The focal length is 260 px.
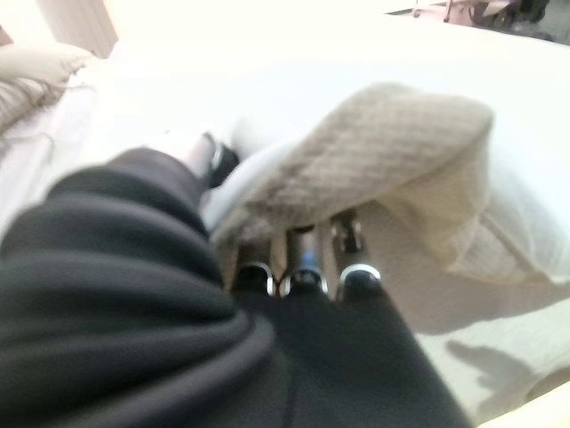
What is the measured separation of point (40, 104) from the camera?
2.794ft

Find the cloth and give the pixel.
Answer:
[382,151]
